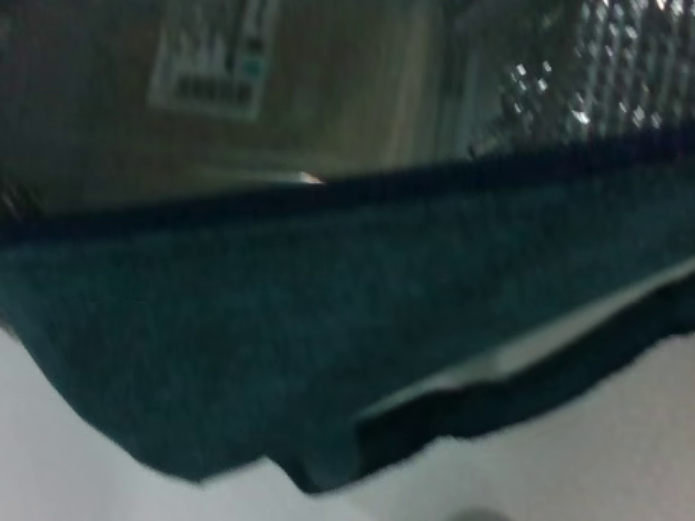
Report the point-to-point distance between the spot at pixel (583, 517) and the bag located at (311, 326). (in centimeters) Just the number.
14.7
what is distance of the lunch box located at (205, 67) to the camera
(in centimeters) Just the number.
25.3
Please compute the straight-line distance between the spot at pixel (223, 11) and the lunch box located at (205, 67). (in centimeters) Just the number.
1.6
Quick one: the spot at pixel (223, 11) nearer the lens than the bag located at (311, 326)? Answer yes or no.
No
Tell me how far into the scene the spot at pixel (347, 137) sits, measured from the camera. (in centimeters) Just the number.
25.0
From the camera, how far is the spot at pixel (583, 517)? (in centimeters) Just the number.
26.1
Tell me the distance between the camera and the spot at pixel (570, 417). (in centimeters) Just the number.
26.4
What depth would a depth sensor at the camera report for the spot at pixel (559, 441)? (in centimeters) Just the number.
26.4
